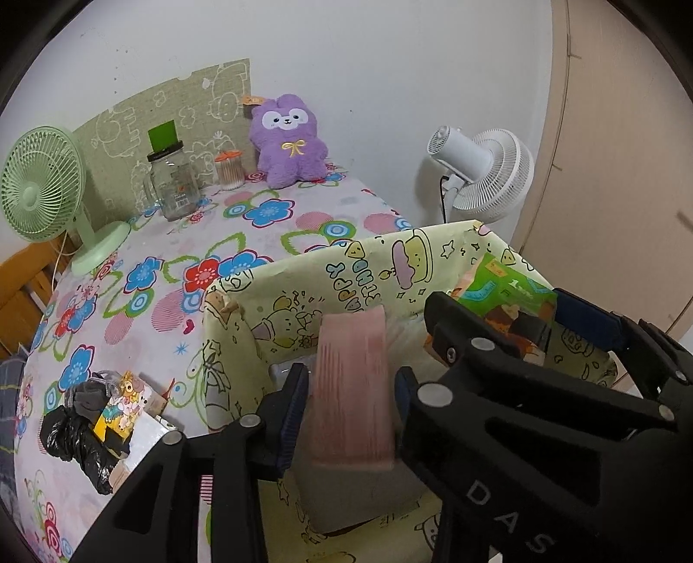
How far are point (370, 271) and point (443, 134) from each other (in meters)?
0.555

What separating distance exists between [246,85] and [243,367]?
0.573 meters

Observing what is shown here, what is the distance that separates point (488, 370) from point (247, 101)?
600mm

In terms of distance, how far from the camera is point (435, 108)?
57.1 centimetres

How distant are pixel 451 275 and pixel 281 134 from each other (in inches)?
16.16

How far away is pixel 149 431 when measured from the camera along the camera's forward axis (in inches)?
5.60

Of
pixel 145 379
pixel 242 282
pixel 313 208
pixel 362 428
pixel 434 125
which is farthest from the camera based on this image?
pixel 434 125

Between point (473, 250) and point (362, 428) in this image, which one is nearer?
point (362, 428)

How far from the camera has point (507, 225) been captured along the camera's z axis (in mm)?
1024

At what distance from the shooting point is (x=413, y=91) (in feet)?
1.697

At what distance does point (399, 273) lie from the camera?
0.177 m

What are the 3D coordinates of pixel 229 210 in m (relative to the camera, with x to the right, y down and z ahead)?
(-0.205, -0.157, 0.404)

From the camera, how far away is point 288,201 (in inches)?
16.21

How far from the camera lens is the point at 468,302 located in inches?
4.73

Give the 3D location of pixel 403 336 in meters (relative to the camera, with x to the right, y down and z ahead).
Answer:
(0.041, 0.025, 0.198)

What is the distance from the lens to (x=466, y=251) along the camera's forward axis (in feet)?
0.623

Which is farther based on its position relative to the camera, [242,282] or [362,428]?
[242,282]

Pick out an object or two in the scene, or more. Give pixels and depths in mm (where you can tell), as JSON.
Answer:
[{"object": "green desk fan", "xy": [43, 186]}, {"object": "glass jar", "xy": [173, 186]}, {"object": "open yellow-green cartoon-print box", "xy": [346, 264], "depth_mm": 156}, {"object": "flowered tablecloth", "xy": [182, 259], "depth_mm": 316}, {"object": "small toothpick jar", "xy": [229, 169], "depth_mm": 439}, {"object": "pink tissue pack", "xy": [352, 389], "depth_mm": 103}]
